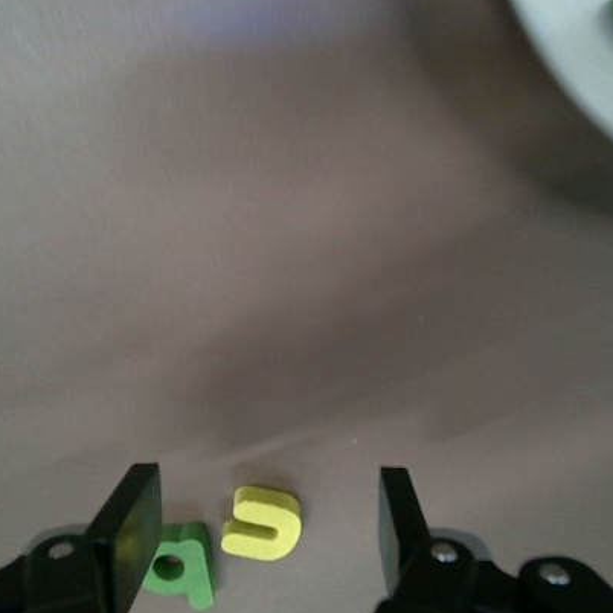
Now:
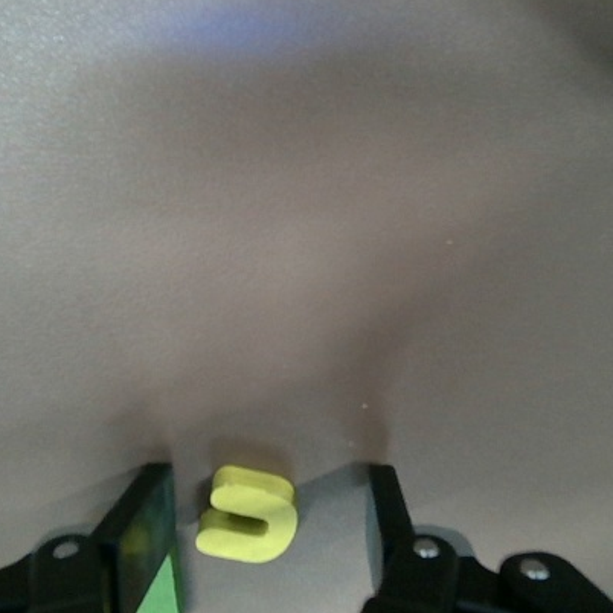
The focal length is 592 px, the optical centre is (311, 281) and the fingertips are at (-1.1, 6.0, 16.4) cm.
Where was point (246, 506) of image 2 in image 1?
[260, 517]
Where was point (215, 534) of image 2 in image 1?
[236, 538]
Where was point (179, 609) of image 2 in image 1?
[211, 586]
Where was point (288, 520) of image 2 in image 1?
[294, 527]
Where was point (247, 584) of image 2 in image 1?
[260, 576]
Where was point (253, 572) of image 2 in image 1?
[265, 567]
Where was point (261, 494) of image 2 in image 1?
[272, 508]
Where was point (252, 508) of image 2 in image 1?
[265, 519]
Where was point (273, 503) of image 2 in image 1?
[282, 515]
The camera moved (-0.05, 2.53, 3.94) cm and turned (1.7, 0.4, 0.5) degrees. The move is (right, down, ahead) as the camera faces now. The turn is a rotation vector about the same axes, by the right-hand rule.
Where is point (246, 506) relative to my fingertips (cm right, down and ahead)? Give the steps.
Match in image 1: (260, 517)
Lens distortion: small
With the camera's turn undone = (260, 517) rotated by (-1.7, -0.4, -0.5) degrees = (257, 538)
Shift in y = 538 - 506 = 32 px
Pixels from centre = 538 - 281 = 257 px
Depth = (focal length · move down - pixels from centre · move ahead) / shift = (592 · 2.53 - 257 · 3.94) / 32 = (1497.76 - 1012.58) / 32 = 485.18 / 32 = 15.2 cm
Right of the camera = (x - centre x) · depth / focal length = (246 - 311) · 15.2 / 592 = -1.7 cm
Down from the camera = (y - centre y) · depth / focal length = (506 - 281) · 15.2 / 592 = 5.8 cm
From the fingertips = (right, down, depth) - fingertips = (-1.7, 5.8, 15.2) - (-1.1, 6.0, 16.4) = (-0.6, -0.2, -1.2) cm
Is that point where the fingertips would close? yes
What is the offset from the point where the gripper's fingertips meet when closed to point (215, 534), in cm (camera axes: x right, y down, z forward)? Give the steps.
Match in image 1: (236, 538)
Lens distortion: small
With the camera's turn undone = (236, 538) rotated by (-1.7, -0.4, -0.5) degrees = (233, 560)
Shift in y = 560 - 534 = 26 px
Pixels from centre = 560 - 281 = 279 px
Depth = (focal length · move down - pixels from centre · move ahead) / shift = (592 · 2.53 - 279 · 3.94) / 26 = (1497.76 - 1099.26) / 26 = 398.5 / 26 = 15.3 cm
Right of the camera = (x - centre x) · depth / focal length = (215 - 311) · 15.3 / 592 = -2.5 cm
Down from the camera = (y - centre y) · depth / focal length = (534 - 281) · 15.3 / 592 = 6.5 cm
From the fingertips = (right, down, depth) - fingertips = (-2.5, 6.5, 15.3) - (-1.1, 6.0, 16.4) = (-1.4, 0.5, -1.1) cm
Is that point where the fingertips would close? yes
